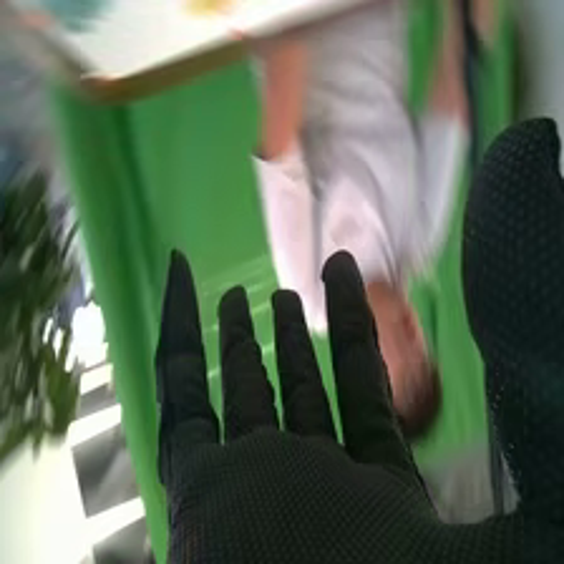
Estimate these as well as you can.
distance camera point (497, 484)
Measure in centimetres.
46.7 centimetres
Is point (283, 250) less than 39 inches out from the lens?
Yes
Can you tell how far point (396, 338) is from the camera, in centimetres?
65.1 centimetres
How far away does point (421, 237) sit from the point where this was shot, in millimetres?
730 millimetres
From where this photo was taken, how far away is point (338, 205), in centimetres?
67.8 centimetres
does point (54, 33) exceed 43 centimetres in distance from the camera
No
